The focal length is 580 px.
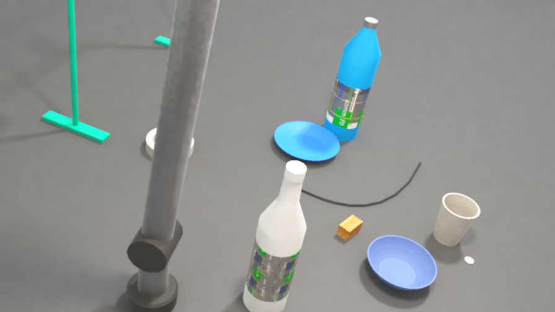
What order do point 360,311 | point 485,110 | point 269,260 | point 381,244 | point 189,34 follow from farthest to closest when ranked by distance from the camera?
1. point 485,110
2. point 381,244
3. point 360,311
4. point 269,260
5. point 189,34

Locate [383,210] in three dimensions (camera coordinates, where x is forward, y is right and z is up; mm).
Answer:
(1285, 234, -121)

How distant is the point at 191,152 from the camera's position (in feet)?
4.323

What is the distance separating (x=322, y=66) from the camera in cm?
178.4

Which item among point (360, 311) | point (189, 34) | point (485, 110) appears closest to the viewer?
point (189, 34)

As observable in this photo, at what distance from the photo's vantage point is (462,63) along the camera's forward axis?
197.8 cm

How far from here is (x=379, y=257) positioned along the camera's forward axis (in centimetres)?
115.4

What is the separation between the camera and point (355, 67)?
53.25 inches

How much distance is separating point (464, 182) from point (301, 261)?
0.527 m

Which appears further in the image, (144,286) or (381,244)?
(381,244)

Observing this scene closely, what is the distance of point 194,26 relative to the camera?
661 mm

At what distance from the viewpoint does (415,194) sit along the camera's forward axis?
1.352 metres

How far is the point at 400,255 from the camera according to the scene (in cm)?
117.0

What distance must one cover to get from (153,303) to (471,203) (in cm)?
67.9

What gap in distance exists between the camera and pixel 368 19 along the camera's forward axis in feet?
4.352

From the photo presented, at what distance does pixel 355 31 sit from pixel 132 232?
1.224 meters

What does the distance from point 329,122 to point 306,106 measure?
0.456 ft

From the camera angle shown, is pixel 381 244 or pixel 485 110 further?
pixel 485 110

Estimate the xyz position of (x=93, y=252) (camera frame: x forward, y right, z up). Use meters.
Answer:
(1.052, -0.332, -0.174)

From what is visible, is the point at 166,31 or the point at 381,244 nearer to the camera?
the point at 381,244

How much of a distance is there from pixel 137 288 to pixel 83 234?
0.625 ft

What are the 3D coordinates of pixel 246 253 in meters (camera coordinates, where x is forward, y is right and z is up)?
(1.114, -0.058, -0.186)

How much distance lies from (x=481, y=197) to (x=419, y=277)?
1.178 feet
